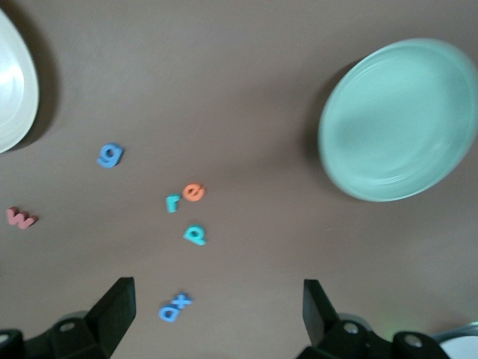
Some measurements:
Input: How much does the wrist need to advance for the fingertips to be even with the green plate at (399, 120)?
Output: About 22.2 cm
Input: Which way is the green plate, left or right of the gripper jaws?
Output: Right
Input: Up or down, going by the wrist camera, to point the end effector at the green plate?
Output: Up
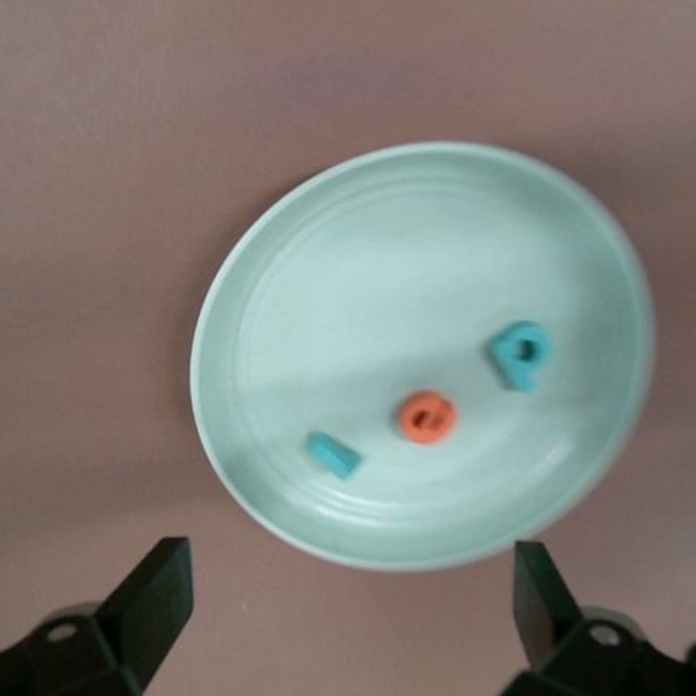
Input: How much does the wrist need to advance for the fingertips to be even with the green plate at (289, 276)?
Output: About 8.1 cm
Input: Which way is the green plate, left or right of the gripper jaws?
Output: Left
Input: Up or down, going by the wrist camera, to point the end effector at the green plate?
Output: Up
